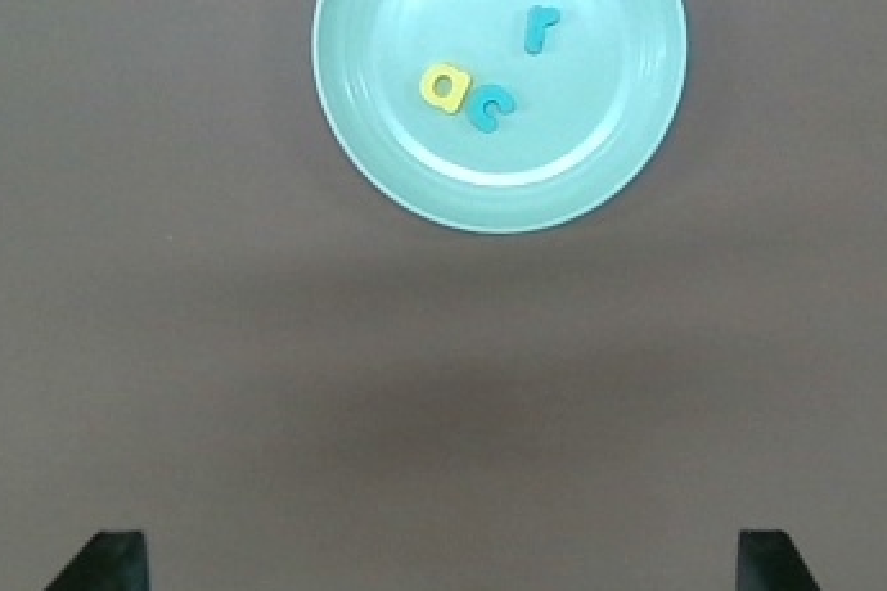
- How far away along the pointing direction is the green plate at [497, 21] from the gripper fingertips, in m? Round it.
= 0.39
